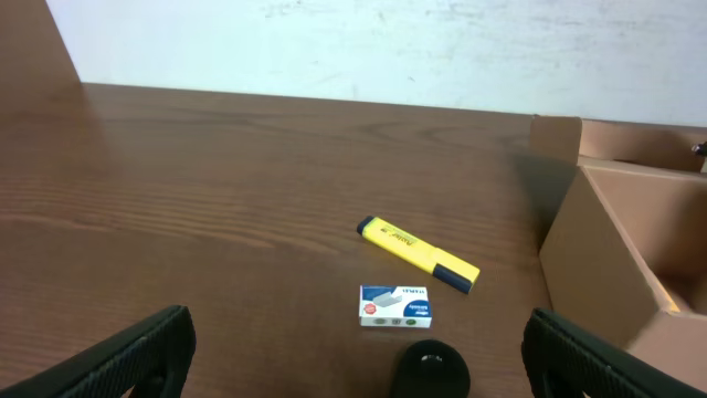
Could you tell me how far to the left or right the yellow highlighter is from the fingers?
right by 7.0 centimeters
